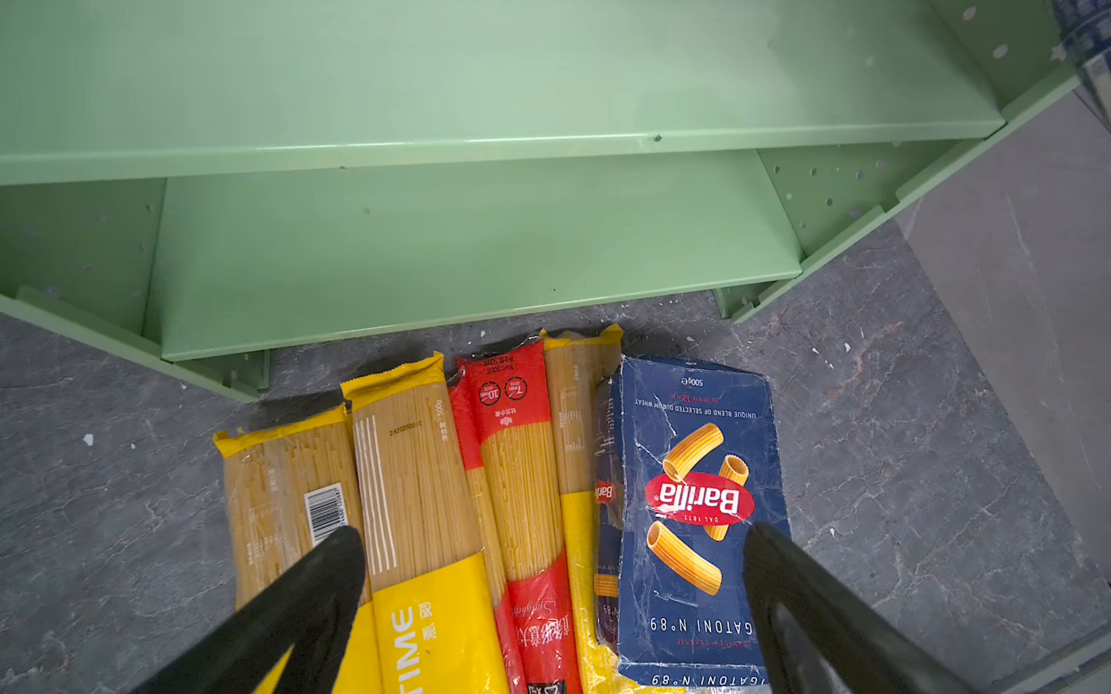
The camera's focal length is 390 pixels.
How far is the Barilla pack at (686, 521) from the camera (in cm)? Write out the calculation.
Real span: about 14.3 cm
Opposite edges: (600, 521), (787, 521)
Span in pixels = 787 - 600 = 187 px
Depth = focal length * real span / span in pixels = 390 * 14.3 / 187 = 29.8 cm
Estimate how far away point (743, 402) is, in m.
0.328
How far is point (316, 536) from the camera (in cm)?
28.4
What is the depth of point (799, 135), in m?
0.177
